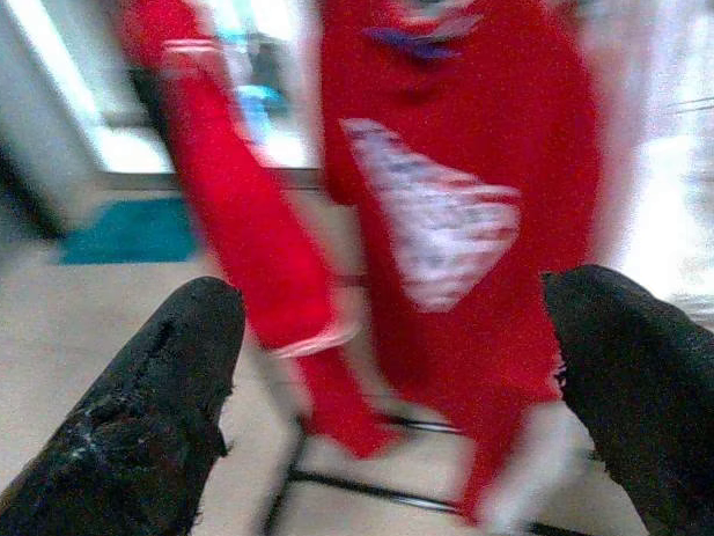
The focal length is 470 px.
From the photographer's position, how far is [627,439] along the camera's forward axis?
0.246ft

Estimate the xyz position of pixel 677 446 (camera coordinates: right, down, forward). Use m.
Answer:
(0.046, 0.026, 0.066)

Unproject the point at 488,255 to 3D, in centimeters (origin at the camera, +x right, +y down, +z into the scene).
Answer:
(11.4, -1.1, 39.8)

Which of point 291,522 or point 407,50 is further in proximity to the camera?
point 291,522

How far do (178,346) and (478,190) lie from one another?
0.33m

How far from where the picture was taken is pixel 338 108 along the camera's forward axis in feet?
1.65

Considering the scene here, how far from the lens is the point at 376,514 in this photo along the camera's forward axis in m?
0.82

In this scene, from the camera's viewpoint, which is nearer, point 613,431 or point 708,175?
point 613,431

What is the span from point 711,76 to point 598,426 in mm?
400

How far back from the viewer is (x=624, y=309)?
2.98 inches

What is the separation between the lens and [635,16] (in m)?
0.31

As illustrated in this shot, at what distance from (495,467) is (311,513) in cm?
44.7

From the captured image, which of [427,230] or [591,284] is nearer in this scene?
[591,284]

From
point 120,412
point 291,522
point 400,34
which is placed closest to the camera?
point 120,412

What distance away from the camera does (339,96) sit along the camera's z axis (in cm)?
49.4

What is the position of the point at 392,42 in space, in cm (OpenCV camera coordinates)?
(3.0, -18.8, 38.2)

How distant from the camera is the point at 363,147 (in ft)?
1.61

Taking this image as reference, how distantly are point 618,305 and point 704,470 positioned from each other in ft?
0.09

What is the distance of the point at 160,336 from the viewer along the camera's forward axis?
0.07 metres

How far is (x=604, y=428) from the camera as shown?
0.265 feet

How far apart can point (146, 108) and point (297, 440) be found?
2.249 feet

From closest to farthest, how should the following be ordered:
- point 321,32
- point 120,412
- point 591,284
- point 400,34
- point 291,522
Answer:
point 120,412 < point 591,284 < point 400,34 < point 321,32 < point 291,522
